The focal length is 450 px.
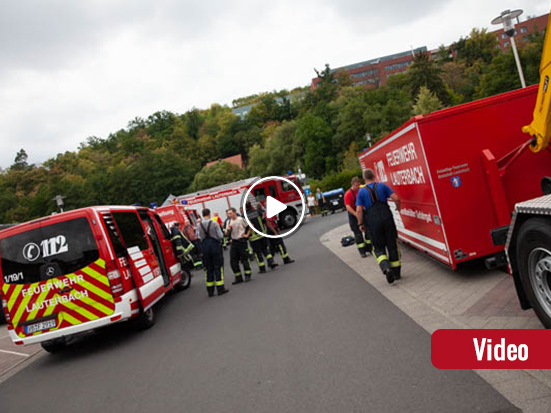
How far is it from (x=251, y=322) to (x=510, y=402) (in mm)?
4255

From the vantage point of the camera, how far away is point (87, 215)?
7.17 m

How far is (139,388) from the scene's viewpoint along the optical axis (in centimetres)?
508

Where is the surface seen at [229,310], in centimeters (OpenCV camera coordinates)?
(-83, 187, 815)

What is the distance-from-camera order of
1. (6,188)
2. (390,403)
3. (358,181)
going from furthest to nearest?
(6,188), (358,181), (390,403)

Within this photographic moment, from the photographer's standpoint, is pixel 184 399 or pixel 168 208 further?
pixel 168 208

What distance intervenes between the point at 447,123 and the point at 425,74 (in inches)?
2780

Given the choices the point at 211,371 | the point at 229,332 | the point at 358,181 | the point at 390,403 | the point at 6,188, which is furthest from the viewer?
the point at 6,188

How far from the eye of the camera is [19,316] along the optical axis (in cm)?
710

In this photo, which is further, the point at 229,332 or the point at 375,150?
the point at 375,150

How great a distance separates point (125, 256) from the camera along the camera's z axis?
298 inches

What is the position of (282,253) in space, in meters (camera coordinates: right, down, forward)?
(0.19, 1.29, 12.41)

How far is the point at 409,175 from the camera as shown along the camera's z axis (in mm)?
7914

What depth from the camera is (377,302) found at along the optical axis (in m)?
6.63

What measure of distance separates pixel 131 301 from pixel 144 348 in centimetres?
88

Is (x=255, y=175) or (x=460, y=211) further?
(x=255, y=175)

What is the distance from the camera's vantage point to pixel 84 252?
23.1 ft

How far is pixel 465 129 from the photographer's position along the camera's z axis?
655 centimetres

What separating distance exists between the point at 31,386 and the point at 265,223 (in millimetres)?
7081

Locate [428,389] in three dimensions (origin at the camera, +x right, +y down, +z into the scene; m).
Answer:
(1.22, 1.46, 3.62)

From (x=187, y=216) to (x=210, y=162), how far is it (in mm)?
42090

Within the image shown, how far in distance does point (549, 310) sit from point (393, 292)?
3160 mm

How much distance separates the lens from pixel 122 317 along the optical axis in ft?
23.2
